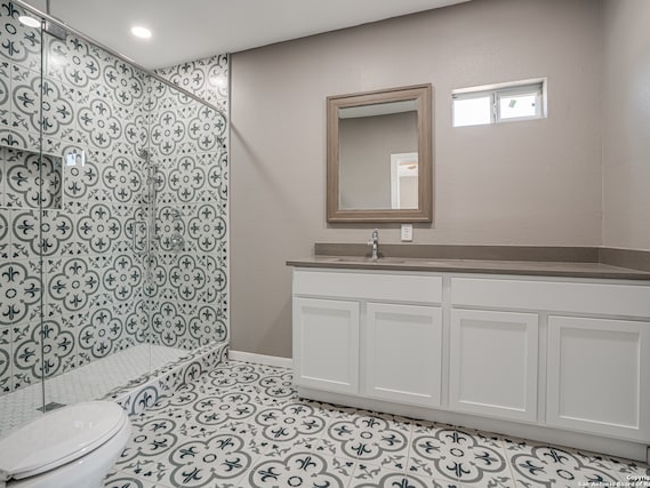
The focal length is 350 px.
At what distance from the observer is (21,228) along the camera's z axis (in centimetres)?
216

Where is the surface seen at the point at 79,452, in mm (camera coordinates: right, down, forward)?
(-794, 671, 1110)

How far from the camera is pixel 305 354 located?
2.22m

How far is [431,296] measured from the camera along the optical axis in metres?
1.98

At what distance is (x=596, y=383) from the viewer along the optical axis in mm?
1741

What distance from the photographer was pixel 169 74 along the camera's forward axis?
310 cm

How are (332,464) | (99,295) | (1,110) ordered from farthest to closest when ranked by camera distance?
(99,295) → (1,110) → (332,464)

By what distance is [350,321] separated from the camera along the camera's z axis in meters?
2.11

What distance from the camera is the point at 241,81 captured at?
2896mm

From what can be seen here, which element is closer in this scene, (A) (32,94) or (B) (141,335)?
(A) (32,94)

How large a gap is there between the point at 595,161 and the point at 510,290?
39.7 inches

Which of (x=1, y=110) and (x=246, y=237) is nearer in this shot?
(x=1, y=110)

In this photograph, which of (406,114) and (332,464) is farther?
(406,114)

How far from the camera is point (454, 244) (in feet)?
7.87

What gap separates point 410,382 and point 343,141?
66.7 inches

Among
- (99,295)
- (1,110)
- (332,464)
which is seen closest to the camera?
(332,464)

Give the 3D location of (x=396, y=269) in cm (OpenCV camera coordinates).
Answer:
(41, 14, 204)

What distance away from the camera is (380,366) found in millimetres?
2065

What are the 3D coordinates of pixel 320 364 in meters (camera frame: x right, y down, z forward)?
(-0.03, 0.74, 2.18)

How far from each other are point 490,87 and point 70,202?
9.75 feet

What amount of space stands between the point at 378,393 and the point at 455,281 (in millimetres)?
777

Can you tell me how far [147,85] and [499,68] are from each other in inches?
109

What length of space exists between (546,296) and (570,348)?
26 cm
